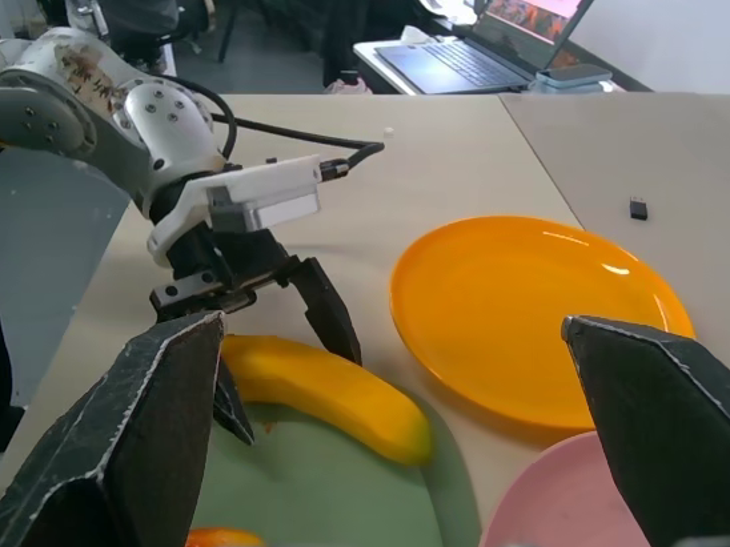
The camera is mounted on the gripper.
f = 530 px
Of the yellow plate at [536, 312] and point [171, 306], is the latter farther from the camera?

no

How far is point [670, 543] from me, looking through this camera, in centimetres?

approximately 7.4 centimetres

Depth of point [245, 192] from the viewer, in centimetres?

approximately 23.4 centimetres

Along the viewing direction, how far away is point [462, 457], in centimetres?

approximately 28.3 centimetres

From where this photo was taken, how far away is point [541, 495], in centimetres?

approximately 25.9 centimetres

Of point [380, 509] and point [510, 328], which has the smaller depth?

point [380, 509]

What is the direct line distance between point [541, 495] and the yellow plate at [536, 312], in centimetres?

approximately 14.0 centimetres

